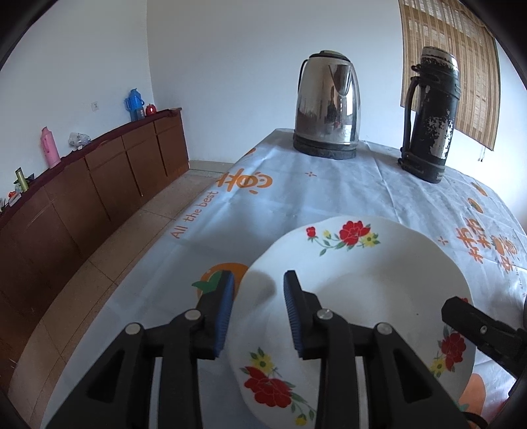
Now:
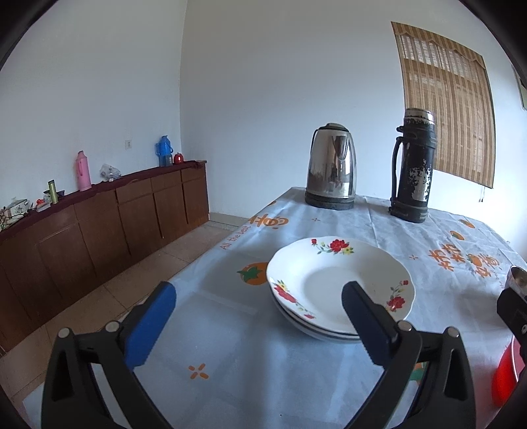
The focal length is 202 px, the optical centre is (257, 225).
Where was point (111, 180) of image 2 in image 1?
[80, 148]
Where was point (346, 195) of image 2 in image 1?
[347, 141]
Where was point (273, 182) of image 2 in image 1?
[255, 123]
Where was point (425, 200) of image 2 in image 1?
[444, 158]
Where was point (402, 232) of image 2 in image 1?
[421, 197]
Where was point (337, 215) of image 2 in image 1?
[338, 167]
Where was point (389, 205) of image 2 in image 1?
[398, 156]
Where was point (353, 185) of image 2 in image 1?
[356, 129]
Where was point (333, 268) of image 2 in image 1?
[347, 277]
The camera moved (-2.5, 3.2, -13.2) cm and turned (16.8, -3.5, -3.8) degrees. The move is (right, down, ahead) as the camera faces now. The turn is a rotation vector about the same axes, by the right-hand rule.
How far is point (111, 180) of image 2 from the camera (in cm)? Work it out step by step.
In image 1: (80, 148)
Lens distortion: too large to triangulate
Depth ≈ 151.2 cm
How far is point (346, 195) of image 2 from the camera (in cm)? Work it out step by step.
In image 1: (347, 141)
Lens distortion: too large to triangulate
Depth ≈ 54.5 cm
